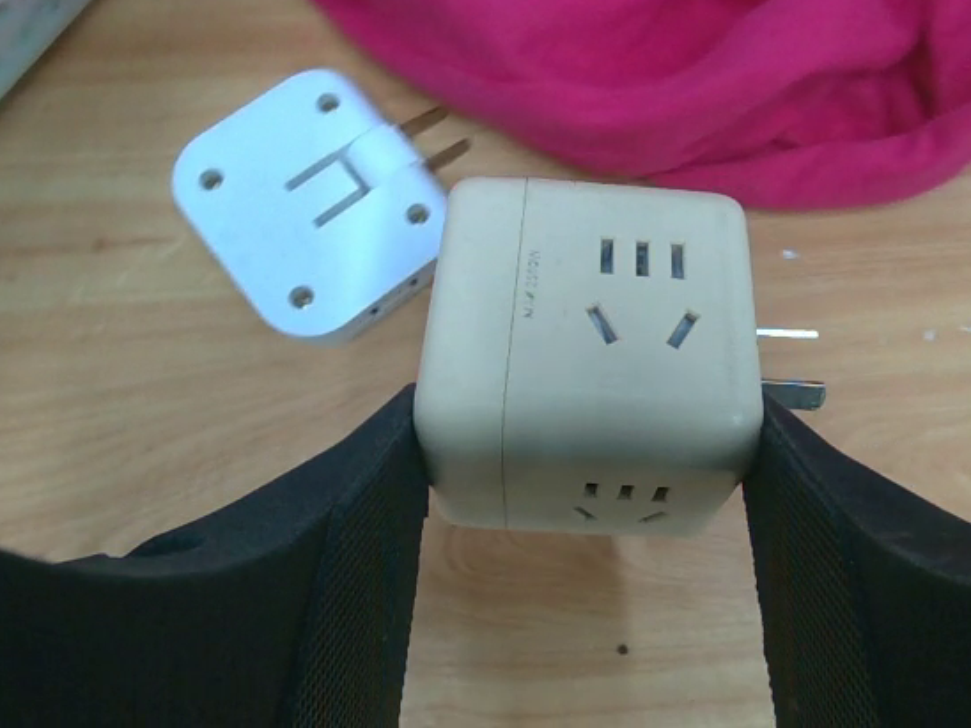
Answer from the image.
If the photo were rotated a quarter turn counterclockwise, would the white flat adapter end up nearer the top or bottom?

bottom

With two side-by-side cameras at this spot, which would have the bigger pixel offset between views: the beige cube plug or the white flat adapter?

the beige cube plug

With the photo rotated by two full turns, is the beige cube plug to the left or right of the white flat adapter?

right

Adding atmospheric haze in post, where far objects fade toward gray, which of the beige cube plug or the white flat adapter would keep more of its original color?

the beige cube plug

